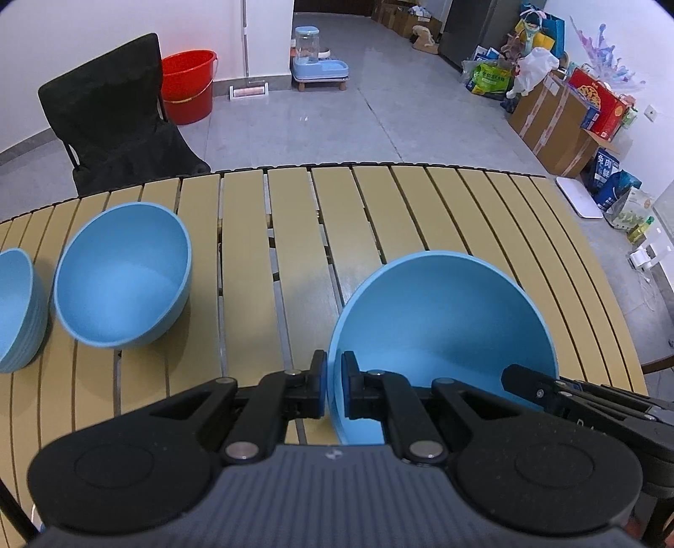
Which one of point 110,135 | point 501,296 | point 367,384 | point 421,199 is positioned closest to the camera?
point 367,384

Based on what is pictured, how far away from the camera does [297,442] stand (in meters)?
0.241

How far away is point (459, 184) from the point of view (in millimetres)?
434

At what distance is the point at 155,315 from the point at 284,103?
4.639ft

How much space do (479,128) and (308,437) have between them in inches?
71.64

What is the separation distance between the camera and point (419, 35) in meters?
2.107

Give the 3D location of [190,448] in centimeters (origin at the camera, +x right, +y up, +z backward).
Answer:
(-3.1, -3.5, -5.5)

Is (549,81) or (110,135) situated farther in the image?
(549,81)

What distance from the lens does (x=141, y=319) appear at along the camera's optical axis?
275 mm

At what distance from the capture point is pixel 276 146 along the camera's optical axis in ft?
3.860

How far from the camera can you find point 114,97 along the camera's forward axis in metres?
0.572

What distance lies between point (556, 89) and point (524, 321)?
1.792 m

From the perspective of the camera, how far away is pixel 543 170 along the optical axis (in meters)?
1.416

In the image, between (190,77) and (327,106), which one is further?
(327,106)

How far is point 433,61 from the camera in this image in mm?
2027

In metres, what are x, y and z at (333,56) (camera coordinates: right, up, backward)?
(-0.027, 1.556, -1.762)

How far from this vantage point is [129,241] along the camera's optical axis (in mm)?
277

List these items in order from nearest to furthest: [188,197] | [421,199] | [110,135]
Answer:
[188,197] < [421,199] < [110,135]

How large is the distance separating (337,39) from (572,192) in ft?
6.839

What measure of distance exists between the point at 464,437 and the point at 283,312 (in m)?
0.252

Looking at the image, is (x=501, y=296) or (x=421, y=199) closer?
(x=501, y=296)

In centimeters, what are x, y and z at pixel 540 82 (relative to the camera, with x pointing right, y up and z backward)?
(114.6, 113.3, -123.4)

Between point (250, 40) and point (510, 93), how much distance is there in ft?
4.982
